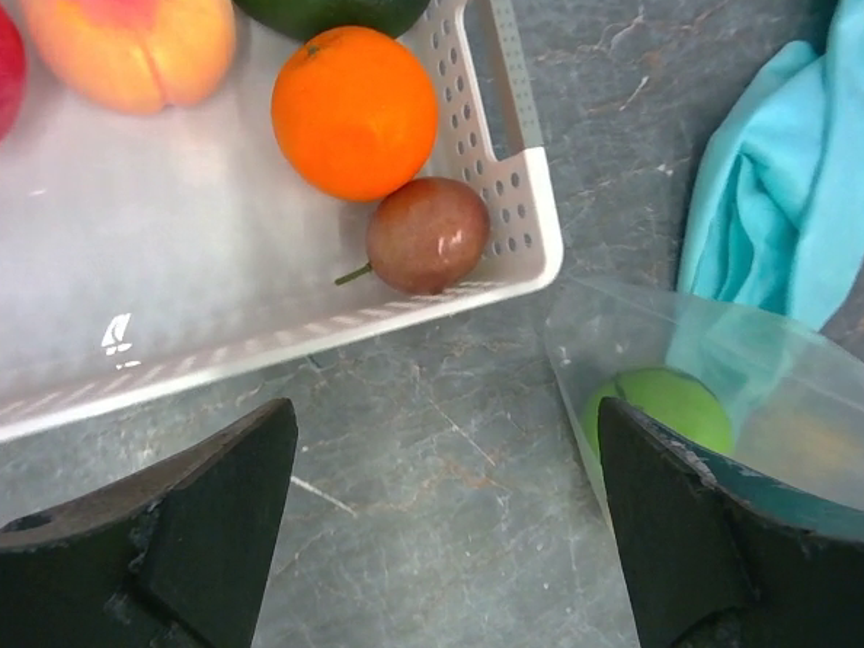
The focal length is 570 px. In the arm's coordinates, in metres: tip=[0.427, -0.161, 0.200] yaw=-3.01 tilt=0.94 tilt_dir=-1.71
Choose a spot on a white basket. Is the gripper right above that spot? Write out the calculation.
White basket: pixel (160, 259)
Going straight down, the gripper lands at: (338, 373)
Offset right in the image ≈ -0.089 m
Offset up in the image ≈ 0.060 m
Image right, in the arm's axes = (cos(yaw), sin(yaw)) = (cos(-3.01), sin(-3.01)) = (-0.991, -0.131)
Image up, in the arm's axes = (-sin(yaw), cos(yaw)) = (0.131, -0.991)
Move = offset right × image right + offset up × image up = -0.089 × (-0.991, -0.131) + 0.060 × (0.131, -0.991) = (0.096, -0.048) m
Target = tip + move = (0.427, -0.161) + (0.096, -0.048) = (0.523, -0.209) m
Distance to move = √(0.096² + (-0.048)²) = 0.107 m
Lined up (within 0.02 m)? 0.107 ≥ 0.02, so no
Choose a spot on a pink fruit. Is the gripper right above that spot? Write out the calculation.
Pink fruit: pixel (5, 88)
Going straight down, the gripper lands at: (338, 373)
Offset right in the image ≈ -0.138 m
Offset up in the image ≈ 0.119 m
Image right, in the arm's axes = (cos(yaw), sin(yaw)) = (cos(-3.01), sin(-3.01)) = (-0.991, -0.131)
Image up, in the arm's axes = (-sin(yaw), cos(yaw)) = (0.131, -0.991)
Move = offset right × image right + offset up × image up = -0.138 × (-0.991, -0.131) + 0.119 × (0.131, -0.991) = (0.152, -0.100) m
Target = tip + move = (0.427, -0.161) + (0.152, -0.100) = (0.579, -0.261) m
Distance to move = √(0.152² + (-0.100)²) = 0.182 m
Lined up (within 0.02 m)? 0.182 ≥ 0.02, so no
